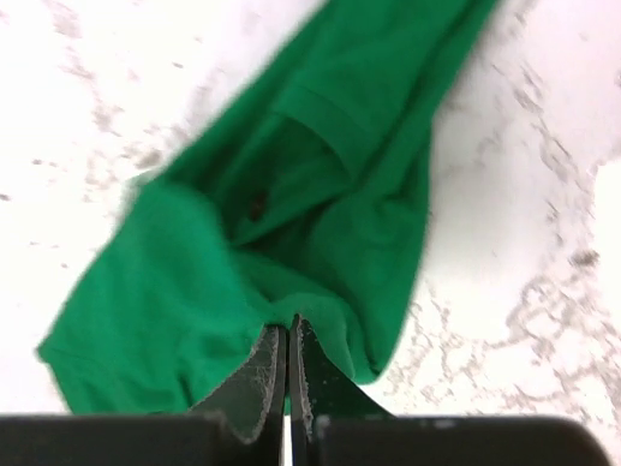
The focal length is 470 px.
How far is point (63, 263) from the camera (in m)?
0.420
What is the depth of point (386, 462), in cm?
3.2
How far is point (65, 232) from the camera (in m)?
0.405
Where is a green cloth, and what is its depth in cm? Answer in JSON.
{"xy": [288, 214], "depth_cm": 27.7}
